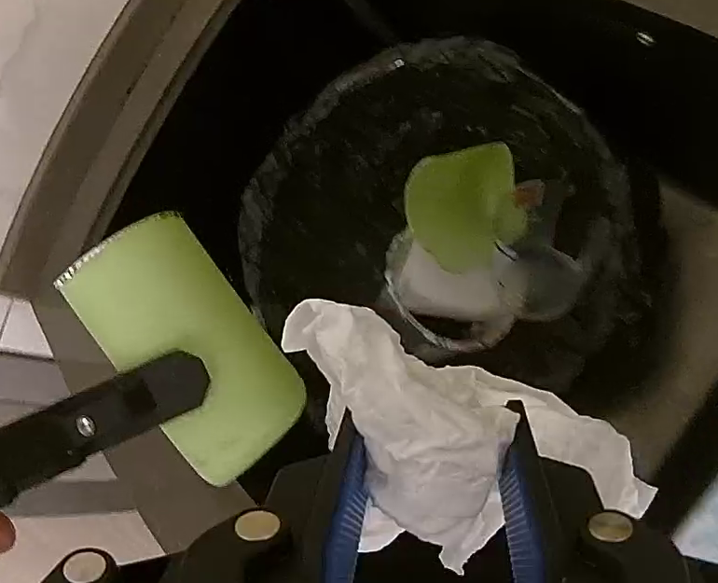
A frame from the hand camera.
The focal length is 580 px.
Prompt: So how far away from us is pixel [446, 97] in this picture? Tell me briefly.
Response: The depth is 36.6 centimetres.

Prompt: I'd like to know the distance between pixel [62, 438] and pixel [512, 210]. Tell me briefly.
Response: Somewhere around 30.0 centimetres.

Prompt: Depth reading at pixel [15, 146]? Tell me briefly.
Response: Approximately 40.5 centimetres.

